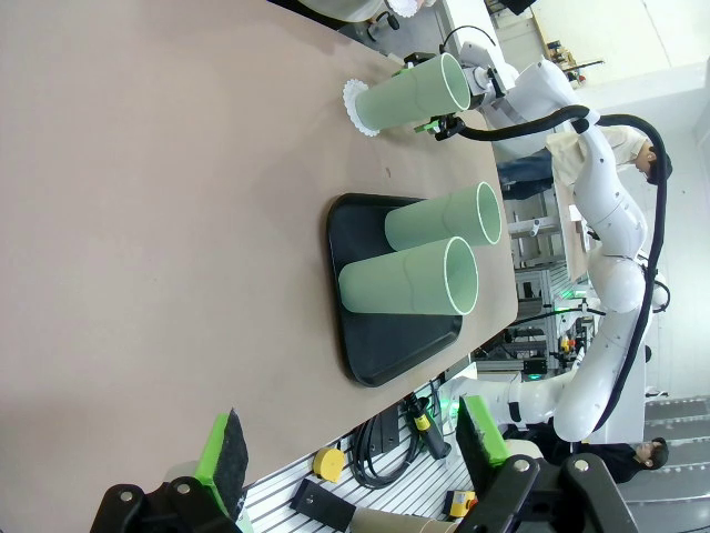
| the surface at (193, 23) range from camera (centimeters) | 37 |
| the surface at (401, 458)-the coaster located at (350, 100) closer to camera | coaster located at (350, 100) |
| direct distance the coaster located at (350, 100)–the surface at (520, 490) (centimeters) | 58 |
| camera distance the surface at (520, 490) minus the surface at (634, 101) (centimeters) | -264 |
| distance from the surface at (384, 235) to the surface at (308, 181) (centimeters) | 16 |
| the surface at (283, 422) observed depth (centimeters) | 42 |
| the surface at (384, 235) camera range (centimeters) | 60 |
